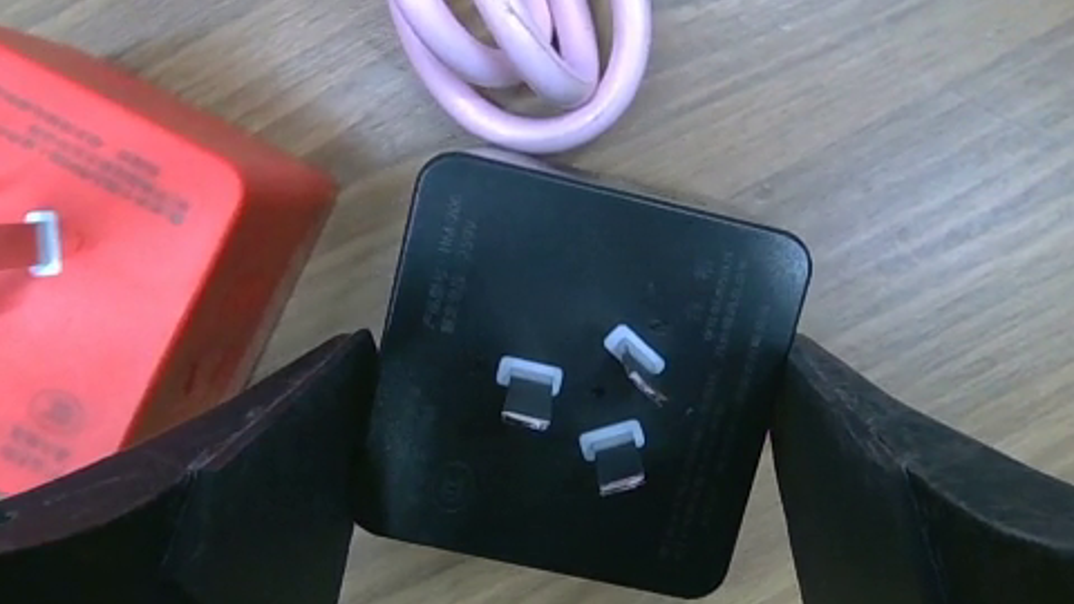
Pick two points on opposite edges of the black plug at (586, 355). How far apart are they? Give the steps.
True size ≈ 5.6 cm
Edge pixels: (541, 568), (622, 190)
Size in pixels = √((622 - 541)² + (568 - 190)²) = 387 px
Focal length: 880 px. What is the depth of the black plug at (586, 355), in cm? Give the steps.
Distance from the camera = focal length · true size / size in pixels = 880 · 5.6 / 387 = 12.7 cm
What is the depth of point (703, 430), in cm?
12.7
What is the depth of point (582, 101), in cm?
16.3
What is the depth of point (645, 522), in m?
0.127
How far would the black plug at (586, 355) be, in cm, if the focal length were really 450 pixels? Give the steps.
Distance from the camera = focal length · true size / size in pixels = 450 · 5.6 / 387 = 6.5 cm
